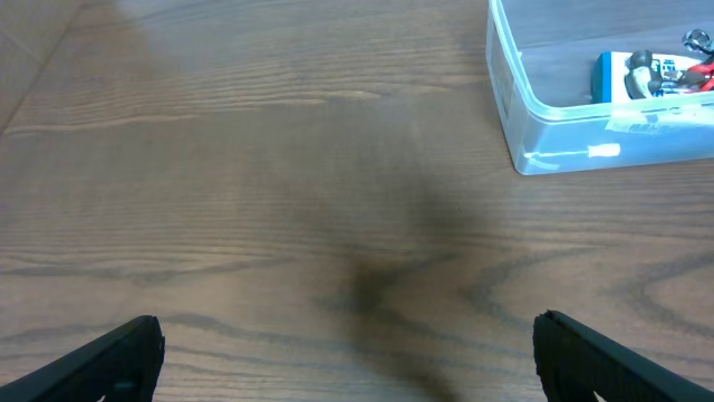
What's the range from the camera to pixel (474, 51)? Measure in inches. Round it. 16
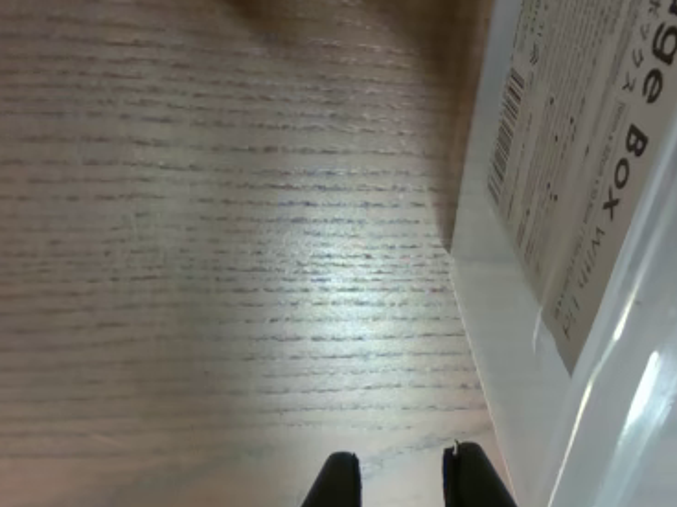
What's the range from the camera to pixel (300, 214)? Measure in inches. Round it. 6
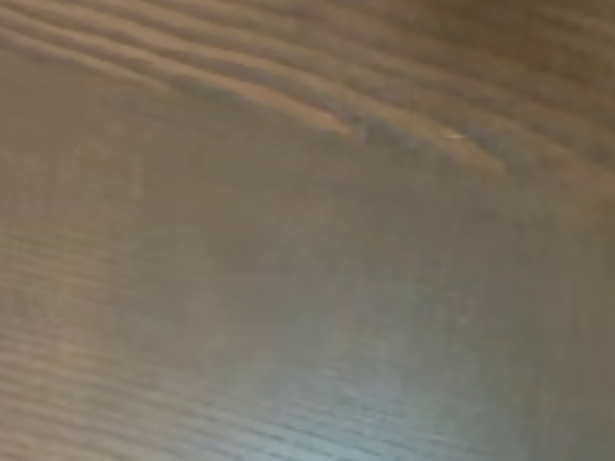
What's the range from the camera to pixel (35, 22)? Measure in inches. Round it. 15
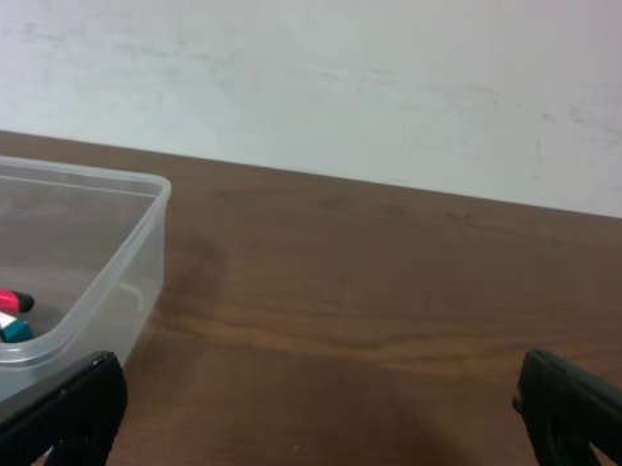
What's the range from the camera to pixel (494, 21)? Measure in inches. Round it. 20
